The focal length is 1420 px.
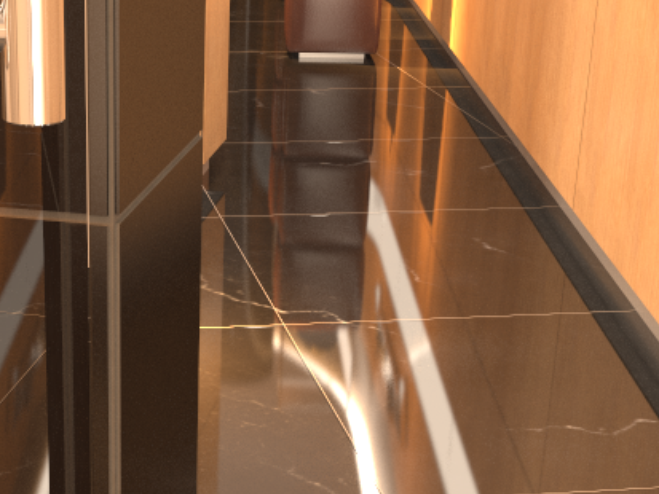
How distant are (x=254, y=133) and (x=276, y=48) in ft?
6.50

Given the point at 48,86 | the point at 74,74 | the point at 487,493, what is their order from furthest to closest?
the point at 487,493 → the point at 74,74 → the point at 48,86

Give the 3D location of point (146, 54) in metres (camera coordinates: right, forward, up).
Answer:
(-0.19, 1.45, 0.20)

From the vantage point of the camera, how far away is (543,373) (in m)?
3.52

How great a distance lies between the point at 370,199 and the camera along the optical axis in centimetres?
494

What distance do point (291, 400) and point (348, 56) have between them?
14.6ft

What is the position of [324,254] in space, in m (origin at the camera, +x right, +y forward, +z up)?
(-0.02, 4.34, -0.02)

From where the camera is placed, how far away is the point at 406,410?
3267 millimetres

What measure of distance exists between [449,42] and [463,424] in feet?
14.3

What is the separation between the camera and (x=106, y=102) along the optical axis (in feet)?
4.45

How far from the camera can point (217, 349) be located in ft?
11.7

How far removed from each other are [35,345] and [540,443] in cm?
224

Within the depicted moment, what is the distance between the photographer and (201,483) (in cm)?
286

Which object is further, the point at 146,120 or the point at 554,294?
the point at 554,294

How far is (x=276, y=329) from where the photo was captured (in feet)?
12.2

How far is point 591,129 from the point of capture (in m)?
4.35

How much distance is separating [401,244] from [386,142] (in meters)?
1.35

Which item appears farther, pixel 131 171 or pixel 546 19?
pixel 546 19

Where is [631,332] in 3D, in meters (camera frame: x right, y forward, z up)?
(0.79, 3.83, -0.23)

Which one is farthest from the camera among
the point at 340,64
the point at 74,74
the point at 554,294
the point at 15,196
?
the point at 340,64

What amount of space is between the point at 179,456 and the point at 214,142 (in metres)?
3.33

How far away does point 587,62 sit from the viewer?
4423 millimetres

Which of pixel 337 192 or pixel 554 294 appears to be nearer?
pixel 554 294
